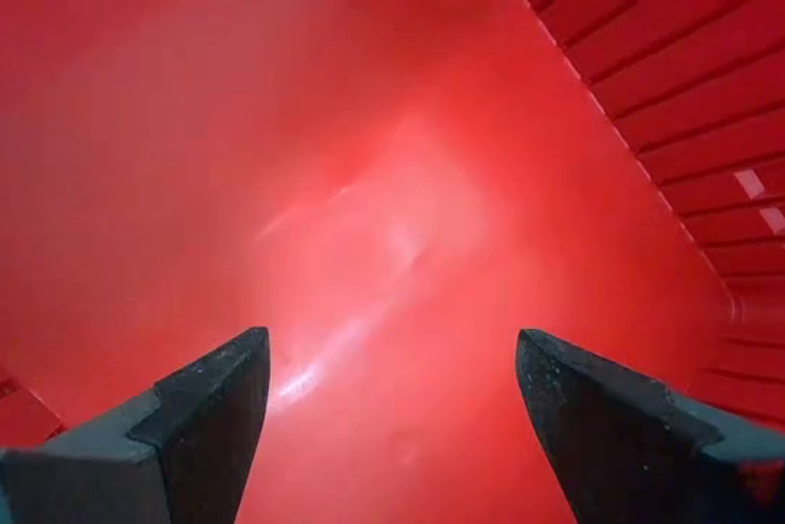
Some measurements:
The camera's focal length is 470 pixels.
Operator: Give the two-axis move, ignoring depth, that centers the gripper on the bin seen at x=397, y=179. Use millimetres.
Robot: Right: 14 millimeters and up: 12 millimeters
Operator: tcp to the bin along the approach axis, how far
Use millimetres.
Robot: 160 millimeters
